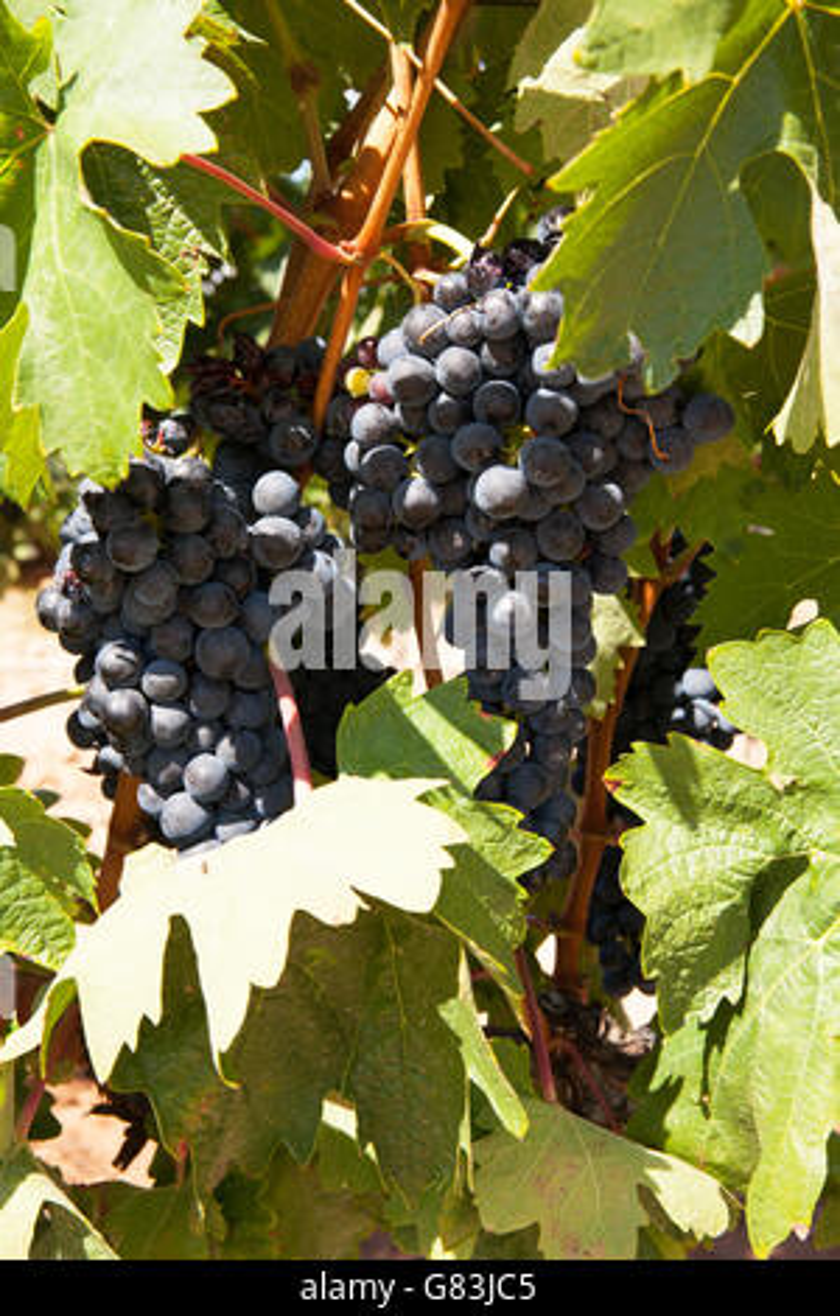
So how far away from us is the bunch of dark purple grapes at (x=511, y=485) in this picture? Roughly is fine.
~25 in
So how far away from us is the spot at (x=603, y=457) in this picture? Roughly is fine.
~26 in
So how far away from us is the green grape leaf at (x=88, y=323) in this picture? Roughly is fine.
~24 in
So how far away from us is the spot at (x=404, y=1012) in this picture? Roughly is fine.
~25 in
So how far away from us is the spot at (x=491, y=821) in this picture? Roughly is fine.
~26 in
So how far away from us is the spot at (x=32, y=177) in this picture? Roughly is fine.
~25 in
